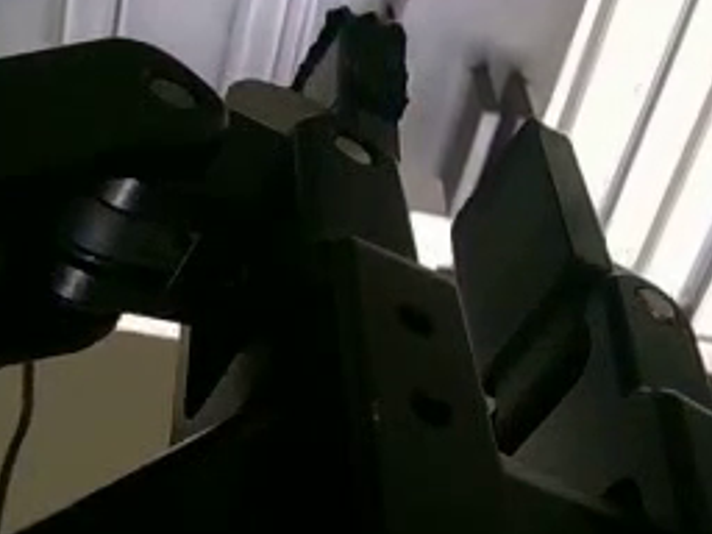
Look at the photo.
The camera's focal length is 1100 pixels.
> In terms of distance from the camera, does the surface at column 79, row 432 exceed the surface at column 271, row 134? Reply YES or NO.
YES
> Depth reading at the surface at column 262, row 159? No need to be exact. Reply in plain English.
11 cm.
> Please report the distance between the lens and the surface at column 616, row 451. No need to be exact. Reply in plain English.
Roughly 10 cm from the viewpoint.
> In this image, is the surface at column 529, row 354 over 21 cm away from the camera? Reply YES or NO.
NO
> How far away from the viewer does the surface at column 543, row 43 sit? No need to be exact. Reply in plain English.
That's 29 cm.
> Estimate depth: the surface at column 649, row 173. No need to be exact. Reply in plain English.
33 cm from the camera.
